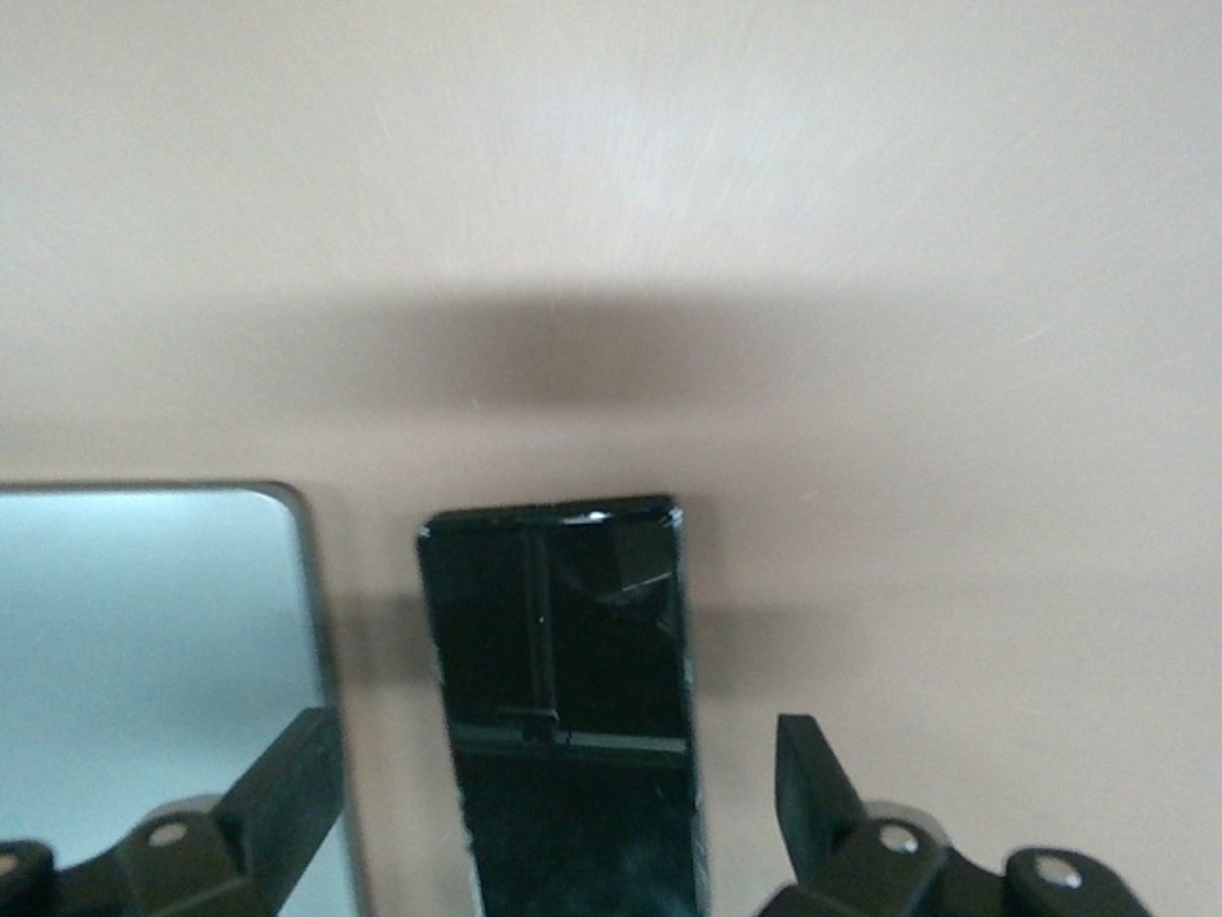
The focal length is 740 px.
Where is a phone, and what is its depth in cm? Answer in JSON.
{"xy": [566, 652], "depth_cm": 19.2}
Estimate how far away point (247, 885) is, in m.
0.090
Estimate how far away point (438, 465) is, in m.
0.194
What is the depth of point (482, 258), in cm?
18.0
